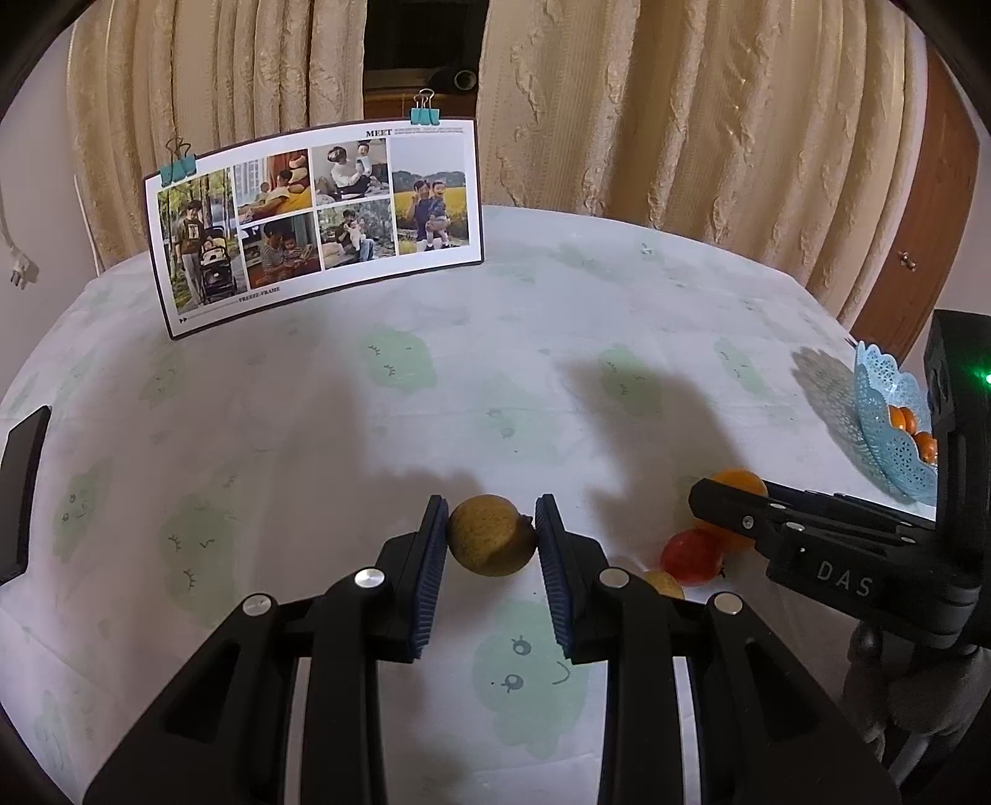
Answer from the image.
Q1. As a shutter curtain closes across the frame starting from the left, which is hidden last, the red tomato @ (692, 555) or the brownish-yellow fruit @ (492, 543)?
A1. The red tomato.

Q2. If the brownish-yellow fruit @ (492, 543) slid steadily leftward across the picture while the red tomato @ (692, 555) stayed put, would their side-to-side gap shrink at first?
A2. No.

